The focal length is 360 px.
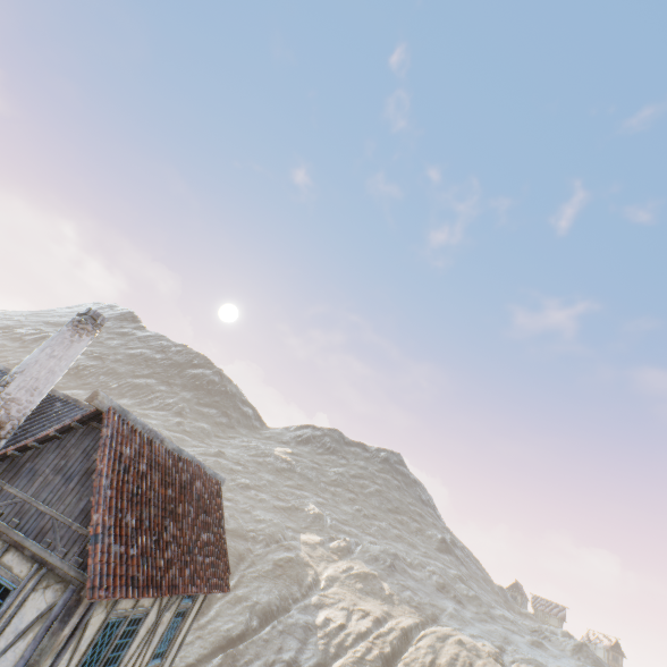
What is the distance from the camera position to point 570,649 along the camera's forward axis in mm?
52458

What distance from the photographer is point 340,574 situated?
46.7m

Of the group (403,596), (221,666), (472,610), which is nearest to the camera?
(221,666)

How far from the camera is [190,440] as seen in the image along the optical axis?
79.8 meters

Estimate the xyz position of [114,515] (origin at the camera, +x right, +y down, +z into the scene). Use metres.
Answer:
(-4.63, 3.86, 7.77)

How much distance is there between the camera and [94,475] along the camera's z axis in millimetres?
7727

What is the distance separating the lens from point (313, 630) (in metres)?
33.5

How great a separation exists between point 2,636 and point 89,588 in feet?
6.25

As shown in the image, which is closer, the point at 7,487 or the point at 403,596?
the point at 7,487

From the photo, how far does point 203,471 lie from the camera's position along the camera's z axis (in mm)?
13193

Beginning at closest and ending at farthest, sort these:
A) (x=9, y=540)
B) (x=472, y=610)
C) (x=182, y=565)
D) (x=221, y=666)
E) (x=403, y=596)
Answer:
1. (x=9, y=540)
2. (x=182, y=565)
3. (x=221, y=666)
4. (x=403, y=596)
5. (x=472, y=610)

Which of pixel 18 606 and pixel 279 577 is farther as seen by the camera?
pixel 279 577

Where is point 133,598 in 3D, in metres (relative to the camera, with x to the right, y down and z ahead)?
(-4.08, 5.42, 7.45)

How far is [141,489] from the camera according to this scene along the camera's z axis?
903 centimetres

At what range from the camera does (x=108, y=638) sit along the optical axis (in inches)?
305

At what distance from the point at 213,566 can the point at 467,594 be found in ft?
211

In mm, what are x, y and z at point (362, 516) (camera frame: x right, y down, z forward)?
(6247, 38688, 75657)

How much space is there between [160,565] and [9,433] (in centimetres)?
485

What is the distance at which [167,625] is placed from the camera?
393 inches

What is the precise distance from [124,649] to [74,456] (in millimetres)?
4655

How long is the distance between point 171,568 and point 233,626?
2853 cm

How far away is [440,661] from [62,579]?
4002 centimetres

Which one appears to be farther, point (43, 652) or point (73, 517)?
point (73, 517)
